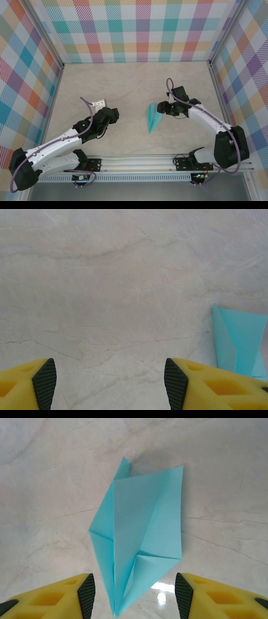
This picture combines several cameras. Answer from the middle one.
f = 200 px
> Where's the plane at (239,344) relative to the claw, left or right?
Right.
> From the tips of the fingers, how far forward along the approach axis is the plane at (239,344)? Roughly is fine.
0.18 meters.
